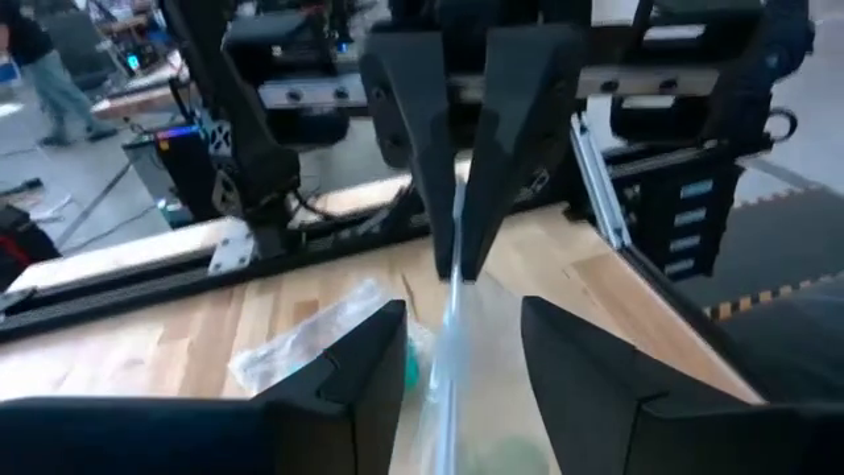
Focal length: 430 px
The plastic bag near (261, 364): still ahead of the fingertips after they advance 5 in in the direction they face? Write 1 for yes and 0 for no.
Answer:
1
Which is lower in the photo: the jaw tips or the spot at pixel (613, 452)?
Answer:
In the photo, the spot at pixel (613, 452) appears lower than the jaw tips.
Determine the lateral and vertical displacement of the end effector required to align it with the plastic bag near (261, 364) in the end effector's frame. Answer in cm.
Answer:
You'd move 16.5 cm to the left and 19.1 cm down.
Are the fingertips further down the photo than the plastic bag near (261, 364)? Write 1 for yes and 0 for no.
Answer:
0.
